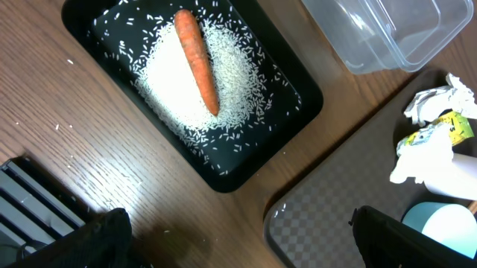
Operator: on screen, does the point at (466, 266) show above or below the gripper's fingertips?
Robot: The point at (466, 266) appears below the gripper's fingertips in the photo.
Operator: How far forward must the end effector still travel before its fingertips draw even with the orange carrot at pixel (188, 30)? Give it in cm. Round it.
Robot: The axial distance from the jaws to the orange carrot is 23 cm.
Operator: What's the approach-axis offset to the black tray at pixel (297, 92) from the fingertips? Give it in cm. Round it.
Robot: Along the gripper's pointing direction, the black tray at pixel (297, 92) lies ahead of the fingertips by 26 cm.
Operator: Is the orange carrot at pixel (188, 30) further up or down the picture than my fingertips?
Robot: The orange carrot at pixel (188, 30) is further up in the picture.
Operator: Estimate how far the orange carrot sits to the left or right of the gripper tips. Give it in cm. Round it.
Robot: The lateral move that lines the hand up with the orange carrot is 6 cm to the left.
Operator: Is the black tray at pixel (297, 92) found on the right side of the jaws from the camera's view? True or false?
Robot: true
